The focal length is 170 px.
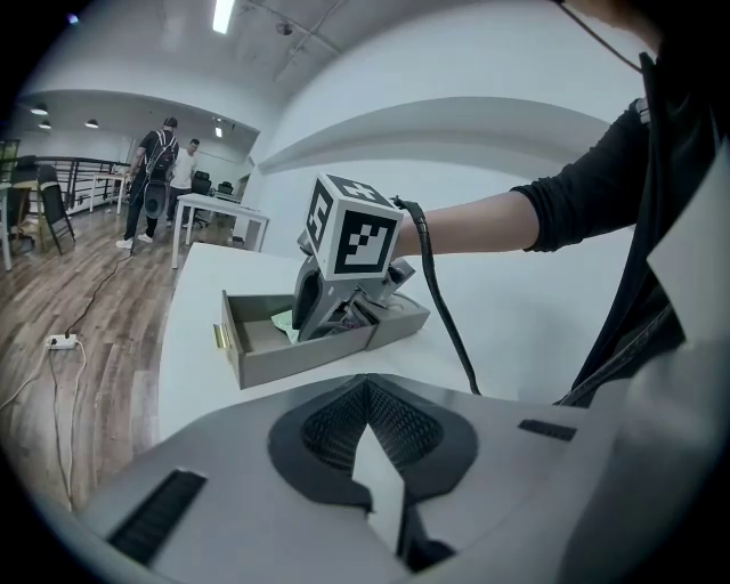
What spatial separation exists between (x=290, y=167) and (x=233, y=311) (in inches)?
82.16

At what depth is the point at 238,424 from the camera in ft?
0.166

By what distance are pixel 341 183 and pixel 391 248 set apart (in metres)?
0.073

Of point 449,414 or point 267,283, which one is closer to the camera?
point 449,414

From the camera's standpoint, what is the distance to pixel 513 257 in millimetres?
399

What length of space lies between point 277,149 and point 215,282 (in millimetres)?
2179

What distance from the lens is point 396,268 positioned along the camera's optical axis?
240 mm

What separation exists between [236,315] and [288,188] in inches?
71.26

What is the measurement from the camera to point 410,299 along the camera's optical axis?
18.48 inches

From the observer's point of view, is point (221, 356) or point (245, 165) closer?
point (221, 356)

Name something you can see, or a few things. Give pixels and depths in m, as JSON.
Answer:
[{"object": "drawer", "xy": [292, 368], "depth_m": 0.181}, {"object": "green packet", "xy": [286, 321], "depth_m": 0.247}]

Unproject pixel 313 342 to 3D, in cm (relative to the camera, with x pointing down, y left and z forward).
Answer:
(5.9, 6.0, 18.9)

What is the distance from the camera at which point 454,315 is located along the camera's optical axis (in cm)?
50.9

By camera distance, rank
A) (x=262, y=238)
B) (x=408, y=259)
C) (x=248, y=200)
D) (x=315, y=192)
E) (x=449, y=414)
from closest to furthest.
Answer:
(x=449, y=414)
(x=315, y=192)
(x=408, y=259)
(x=262, y=238)
(x=248, y=200)

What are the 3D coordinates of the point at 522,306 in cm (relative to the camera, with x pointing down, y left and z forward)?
(4.1, -43.3, 37.8)

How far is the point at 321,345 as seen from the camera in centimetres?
20.1

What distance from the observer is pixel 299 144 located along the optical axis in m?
1.168

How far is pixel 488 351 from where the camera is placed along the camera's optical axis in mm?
430
